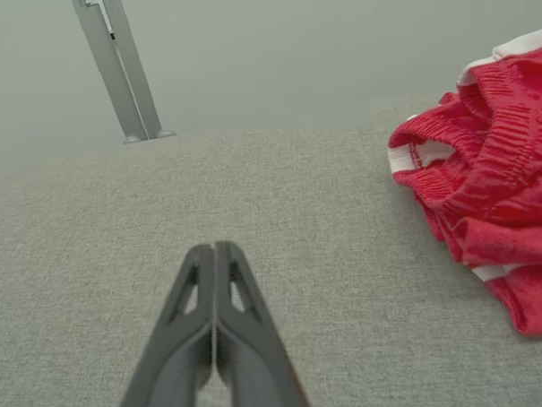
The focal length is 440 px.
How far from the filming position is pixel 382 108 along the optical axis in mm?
415

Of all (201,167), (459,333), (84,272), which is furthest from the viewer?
(201,167)

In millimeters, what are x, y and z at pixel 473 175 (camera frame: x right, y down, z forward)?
(85, -12, 204)

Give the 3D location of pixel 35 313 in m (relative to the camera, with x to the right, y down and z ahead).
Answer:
(-0.143, 0.067, 0.248)

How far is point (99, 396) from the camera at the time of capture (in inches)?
7.87

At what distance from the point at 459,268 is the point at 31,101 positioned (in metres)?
0.775

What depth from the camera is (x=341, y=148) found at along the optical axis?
1.174ft

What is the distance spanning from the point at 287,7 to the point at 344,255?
54.7 centimetres

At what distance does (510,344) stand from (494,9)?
0.654 metres

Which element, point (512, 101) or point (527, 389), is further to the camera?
point (512, 101)

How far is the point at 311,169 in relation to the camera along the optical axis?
1.104 ft

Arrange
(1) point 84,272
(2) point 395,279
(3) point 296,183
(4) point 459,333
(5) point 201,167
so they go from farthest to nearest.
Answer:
1. (5) point 201,167
2. (3) point 296,183
3. (1) point 84,272
4. (2) point 395,279
5. (4) point 459,333

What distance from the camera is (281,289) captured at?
24.0 cm

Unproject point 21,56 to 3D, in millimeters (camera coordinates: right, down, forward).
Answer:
(-428, -258, 713)

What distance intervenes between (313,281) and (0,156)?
81.3 cm

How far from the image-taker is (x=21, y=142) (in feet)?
2.622

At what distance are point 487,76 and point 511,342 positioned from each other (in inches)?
5.18

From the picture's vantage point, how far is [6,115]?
0.769 meters

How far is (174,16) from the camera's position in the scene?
69.2 centimetres

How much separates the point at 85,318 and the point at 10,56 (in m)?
0.669

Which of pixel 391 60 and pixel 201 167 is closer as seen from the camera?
pixel 201 167

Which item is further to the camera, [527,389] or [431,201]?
[431,201]

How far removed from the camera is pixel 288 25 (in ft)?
2.324
